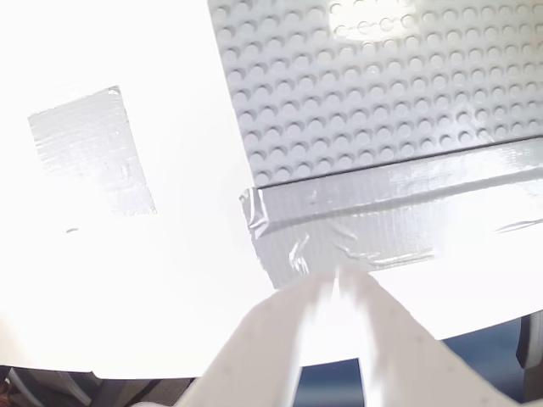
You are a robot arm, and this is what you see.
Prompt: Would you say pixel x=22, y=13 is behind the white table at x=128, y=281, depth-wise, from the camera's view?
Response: no

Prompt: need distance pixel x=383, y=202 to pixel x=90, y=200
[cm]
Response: 13.2

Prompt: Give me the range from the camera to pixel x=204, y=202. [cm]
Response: 19.4

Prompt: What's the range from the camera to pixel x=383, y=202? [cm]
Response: 18.9

